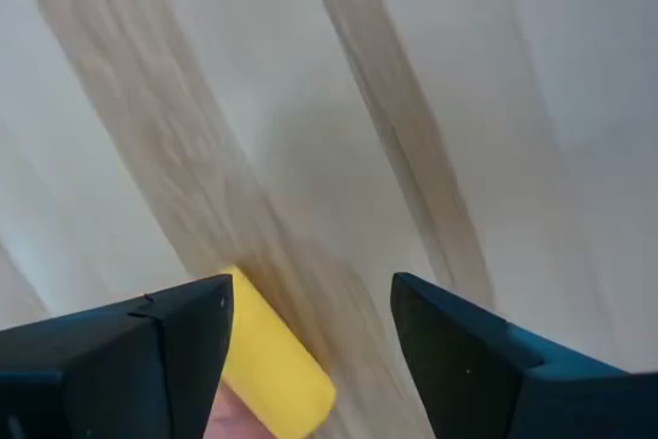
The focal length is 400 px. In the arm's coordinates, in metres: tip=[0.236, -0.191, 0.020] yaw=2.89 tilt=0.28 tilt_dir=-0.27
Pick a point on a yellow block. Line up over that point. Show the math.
Yellow block: at (275, 377)
Going straight down, the gripper lands at: (329, 251)
Offset right in the picture ≈ -0.011 m
Offset up in the picture ≈ -0.034 m
Picture right, in the arm's axes = (cos(yaw), sin(yaw)) = (cos(2.89), sin(2.89)) = (-0.969, 0.249)
Picture up, in the arm's axes = (-sin(yaw), cos(yaw)) = (-0.249, -0.969)
Move = offset right × picture right + offset up × picture up = -0.011 × (-0.969, 0.249) + (-0.034) × (-0.249, -0.969) = (0.019, 0.030) m
New position = tip + move = (0.236, -0.191) + (0.019, 0.030) = (0.255, -0.161) m
Distance to move = √(0.019² + 0.030²) = 0.036 m
Lined up before the move (within 0.02 m)? 0.036 ≥ 0.02, so no
